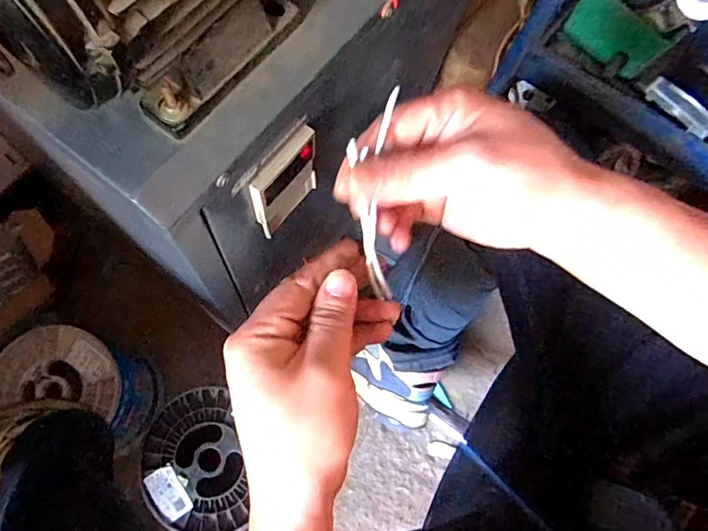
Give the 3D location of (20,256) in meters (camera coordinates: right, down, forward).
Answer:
(-0.568, -0.015, 0.770)

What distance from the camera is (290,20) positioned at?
1.107ft

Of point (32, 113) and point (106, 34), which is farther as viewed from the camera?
point (32, 113)

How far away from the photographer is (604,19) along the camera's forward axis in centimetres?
63.0

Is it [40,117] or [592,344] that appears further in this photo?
[592,344]

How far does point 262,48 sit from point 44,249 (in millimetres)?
682

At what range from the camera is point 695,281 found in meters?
0.302

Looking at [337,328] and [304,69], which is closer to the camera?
[337,328]

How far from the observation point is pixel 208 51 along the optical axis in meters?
0.298

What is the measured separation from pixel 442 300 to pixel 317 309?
48.3 cm

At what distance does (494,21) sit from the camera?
73.9 cm

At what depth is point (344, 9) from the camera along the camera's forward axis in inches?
14.72

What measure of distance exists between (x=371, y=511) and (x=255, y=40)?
32.21 inches

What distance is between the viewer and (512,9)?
0.740m

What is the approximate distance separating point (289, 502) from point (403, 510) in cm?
74.9

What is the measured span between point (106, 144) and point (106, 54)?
0.096m

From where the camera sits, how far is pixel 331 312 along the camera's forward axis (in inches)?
10.09

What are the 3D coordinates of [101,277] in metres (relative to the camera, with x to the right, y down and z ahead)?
(-0.511, 0.025, 0.933)

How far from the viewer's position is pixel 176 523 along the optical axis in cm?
64.3

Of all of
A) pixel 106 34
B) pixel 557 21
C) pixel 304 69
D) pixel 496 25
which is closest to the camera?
pixel 106 34

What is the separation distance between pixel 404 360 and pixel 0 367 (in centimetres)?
59.8

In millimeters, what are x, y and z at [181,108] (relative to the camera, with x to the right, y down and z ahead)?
(-109, -98, 298)

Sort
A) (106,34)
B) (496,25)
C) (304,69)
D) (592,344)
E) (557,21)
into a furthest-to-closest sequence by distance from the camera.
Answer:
(496,25) → (557,21) → (592,344) → (304,69) → (106,34)
